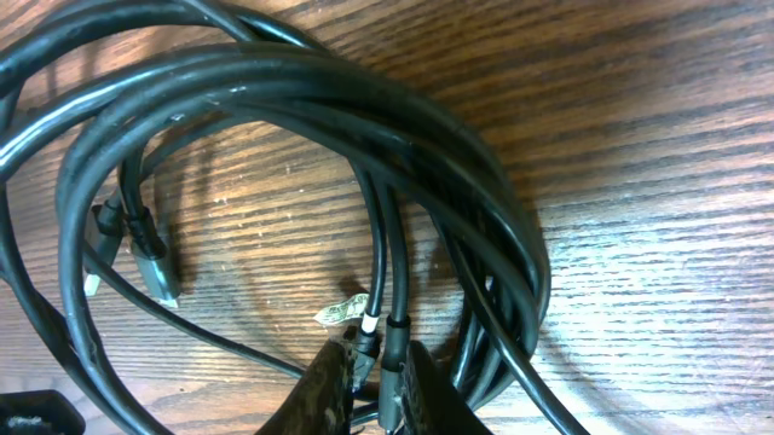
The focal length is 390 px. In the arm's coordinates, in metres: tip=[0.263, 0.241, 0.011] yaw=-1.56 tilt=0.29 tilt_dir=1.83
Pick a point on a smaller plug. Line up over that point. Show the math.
Smaller plug: at (151, 253)
Going straight down, the gripper lands at: (395, 325)
Gap right in the picture ≈ -0.080 m
Gap up in the picture ≈ 0.007 m
Picture right, in the arm's axes = (cos(yaw), sin(yaw)) = (cos(-1.56), sin(-1.56)) = (0.011, -1.000)
Picture up, in the arm's axes = (-sin(yaw), cos(yaw)) = (1.000, 0.011)
Move = gap right × picture right + gap up × picture up = -0.080 × (0.011, -1.000) + 0.007 × (1.000, 0.011) = (0.006, 0.080) m
Target = tip + move = (0.263, 0.241) + (0.006, 0.080) = (0.269, 0.321) m
Length of the move = √(0.006² + 0.080²) = 0.080 m
Lined up to begin with (within 0.02 m)? 0.080 ≥ 0.02, so no
